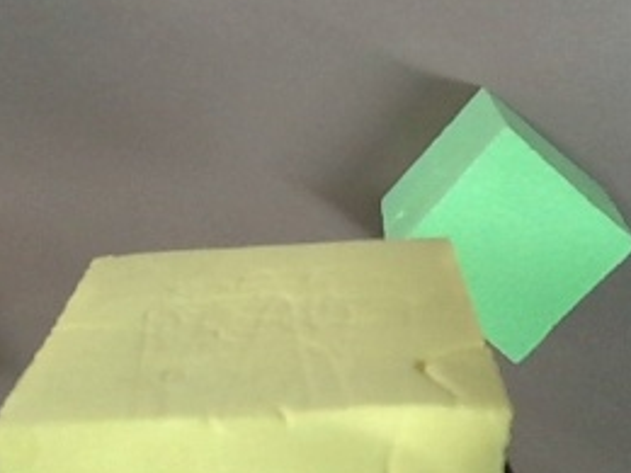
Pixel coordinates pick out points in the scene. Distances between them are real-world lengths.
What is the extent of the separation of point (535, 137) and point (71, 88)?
0.179 meters

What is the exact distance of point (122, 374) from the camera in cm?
12.5

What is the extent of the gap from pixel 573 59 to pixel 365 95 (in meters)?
0.080

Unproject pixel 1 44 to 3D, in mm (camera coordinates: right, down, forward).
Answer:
(-123, -75, 364)

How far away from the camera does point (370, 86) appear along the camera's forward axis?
35.6 centimetres

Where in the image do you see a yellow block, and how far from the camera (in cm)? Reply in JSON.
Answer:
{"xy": [256, 466], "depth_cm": 11.7}

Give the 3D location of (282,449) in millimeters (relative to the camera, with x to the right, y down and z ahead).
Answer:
(-4, 25, 116)

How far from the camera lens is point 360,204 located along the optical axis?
14.68 inches

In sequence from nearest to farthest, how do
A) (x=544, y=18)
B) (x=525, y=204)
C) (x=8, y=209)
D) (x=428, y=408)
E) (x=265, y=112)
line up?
(x=428, y=408) < (x=525, y=204) < (x=544, y=18) < (x=265, y=112) < (x=8, y=209)

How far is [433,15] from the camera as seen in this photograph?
1.131ft

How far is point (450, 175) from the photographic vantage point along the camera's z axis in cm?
31.5

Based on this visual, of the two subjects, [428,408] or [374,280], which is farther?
[374,280]

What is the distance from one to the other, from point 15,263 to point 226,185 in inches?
3.80

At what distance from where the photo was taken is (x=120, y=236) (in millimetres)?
387

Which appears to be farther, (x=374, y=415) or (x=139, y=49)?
(x=139, y=49)

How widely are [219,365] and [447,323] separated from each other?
0.032 m

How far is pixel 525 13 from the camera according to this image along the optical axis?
34.1cm

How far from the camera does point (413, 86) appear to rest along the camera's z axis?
0.355m
